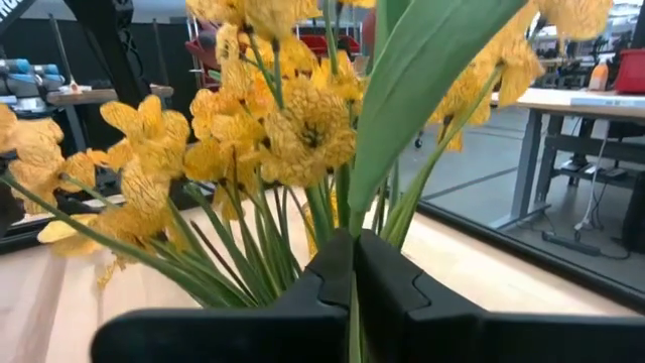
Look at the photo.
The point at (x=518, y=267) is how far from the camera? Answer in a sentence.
Relative to the camera, the point at (x=518, y=267) sits at a depth of 16.8 inches.
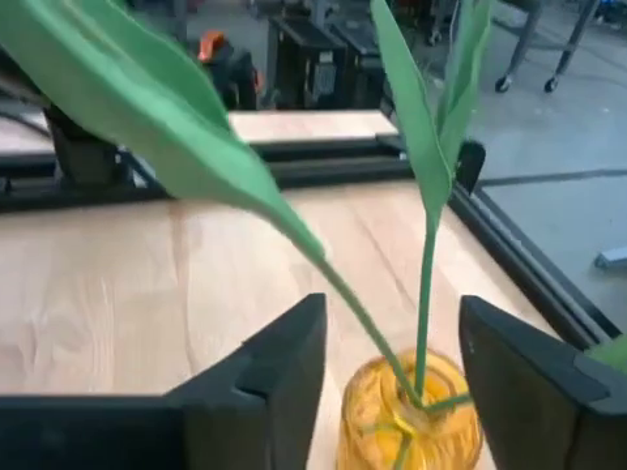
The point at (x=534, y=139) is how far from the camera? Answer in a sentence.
Relative to the camera, the point at (x=534, y=139) sits at a depth of 102.5 inches.
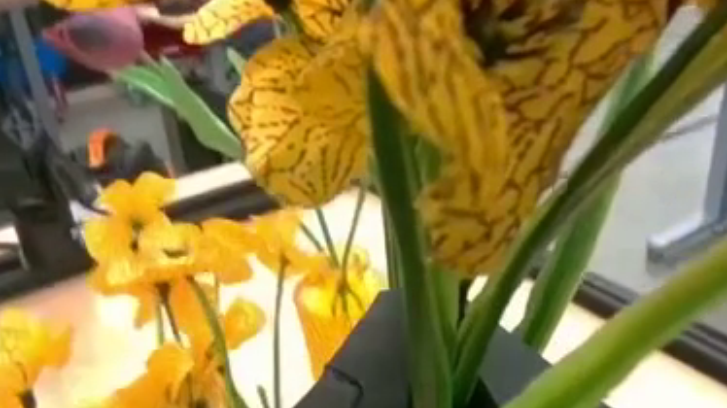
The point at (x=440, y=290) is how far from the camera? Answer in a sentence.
Relative to the camera, the point at (x=440, y=290) sits at a depth of 3.0 inches.
